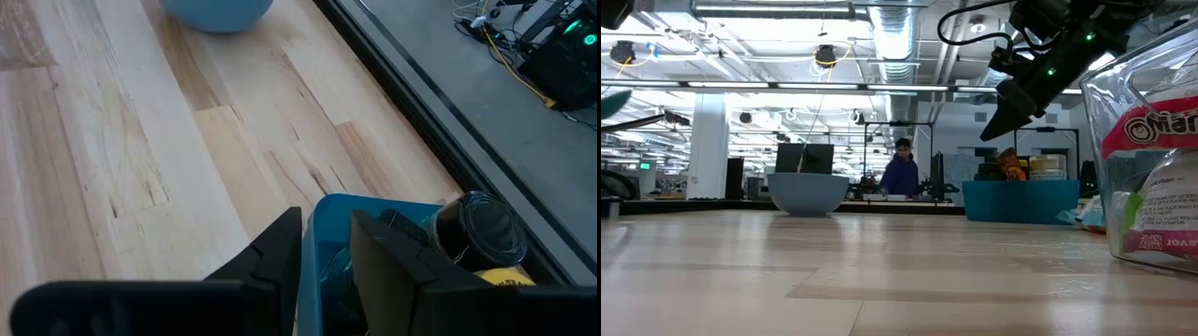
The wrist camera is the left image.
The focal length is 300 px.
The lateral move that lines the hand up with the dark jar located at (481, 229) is 8.8 centimeters to the right.
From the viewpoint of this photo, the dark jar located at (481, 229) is 16.4 centimeters away.
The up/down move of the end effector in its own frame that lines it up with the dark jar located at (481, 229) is 3.2 centimeters down.
